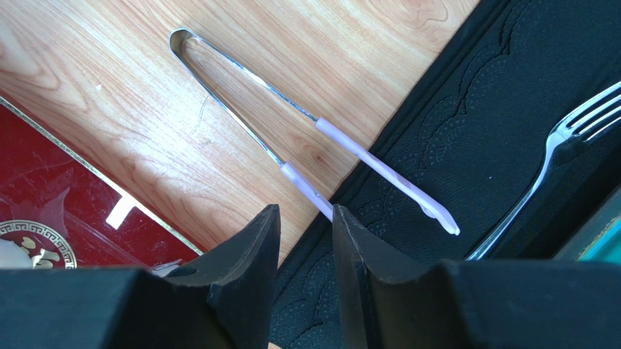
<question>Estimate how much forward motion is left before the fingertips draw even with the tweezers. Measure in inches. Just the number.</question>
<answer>0.7</answer>
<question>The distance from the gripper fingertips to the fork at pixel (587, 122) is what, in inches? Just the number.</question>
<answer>6.8</answer>
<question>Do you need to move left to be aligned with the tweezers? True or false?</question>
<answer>false</answer>
